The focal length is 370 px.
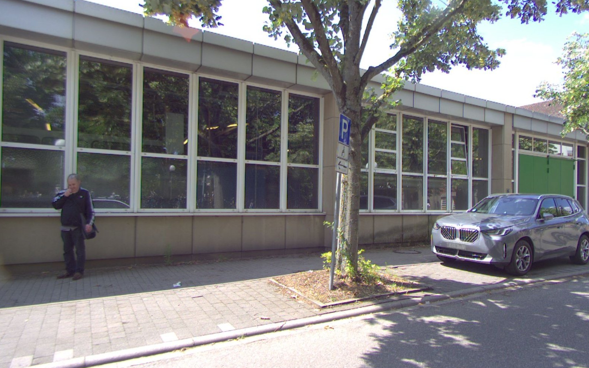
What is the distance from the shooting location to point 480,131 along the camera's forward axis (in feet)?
47.0

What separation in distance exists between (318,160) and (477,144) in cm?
769

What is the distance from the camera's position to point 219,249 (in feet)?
27.7

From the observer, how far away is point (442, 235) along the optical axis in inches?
321

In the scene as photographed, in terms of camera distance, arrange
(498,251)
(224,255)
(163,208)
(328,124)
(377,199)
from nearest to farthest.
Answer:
(498,251)
(163,208)
(224,255)
(328,124)
(377,199)

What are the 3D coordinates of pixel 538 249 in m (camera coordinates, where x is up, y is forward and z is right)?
(-1.33, 7.81, 5.19)

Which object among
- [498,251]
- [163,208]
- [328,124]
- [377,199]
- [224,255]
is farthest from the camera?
[377,199]

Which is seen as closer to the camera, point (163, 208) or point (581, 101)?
point (163, 208)

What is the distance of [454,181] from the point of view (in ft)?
45.2

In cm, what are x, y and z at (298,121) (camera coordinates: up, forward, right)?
(180, 1111, 12)

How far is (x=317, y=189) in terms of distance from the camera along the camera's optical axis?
10.1 metres

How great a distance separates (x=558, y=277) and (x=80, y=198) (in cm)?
916

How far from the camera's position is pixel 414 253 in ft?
31.7

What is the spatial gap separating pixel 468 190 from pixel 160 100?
10.6 metres

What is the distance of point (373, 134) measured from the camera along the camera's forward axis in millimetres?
11097

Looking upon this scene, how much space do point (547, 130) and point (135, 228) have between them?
16.0 m

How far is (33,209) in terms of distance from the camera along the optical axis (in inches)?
272

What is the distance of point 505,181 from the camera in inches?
538

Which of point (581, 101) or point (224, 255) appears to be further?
point (581, 101)

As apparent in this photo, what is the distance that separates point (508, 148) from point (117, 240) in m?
14.6

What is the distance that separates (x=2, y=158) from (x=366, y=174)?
858 centimetres

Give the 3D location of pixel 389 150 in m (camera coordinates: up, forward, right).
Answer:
(0.98, 11.40, 2.92)
